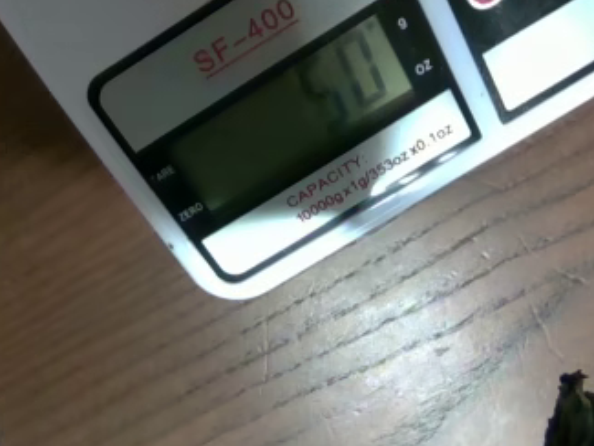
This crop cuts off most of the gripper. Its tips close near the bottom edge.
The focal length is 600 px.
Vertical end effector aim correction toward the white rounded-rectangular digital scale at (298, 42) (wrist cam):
up
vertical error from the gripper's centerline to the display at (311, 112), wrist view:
up 3.6 cm
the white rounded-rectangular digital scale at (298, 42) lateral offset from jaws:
right 0.6 cm
